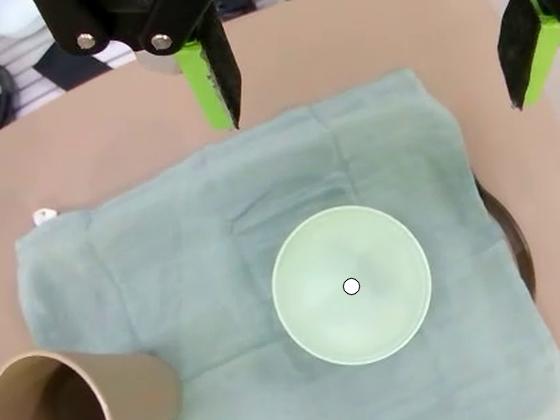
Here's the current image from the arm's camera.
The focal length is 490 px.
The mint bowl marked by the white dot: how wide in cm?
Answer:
roughly 11.7 centimeters
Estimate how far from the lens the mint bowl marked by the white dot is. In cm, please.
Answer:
roughly 39.4 centimeters
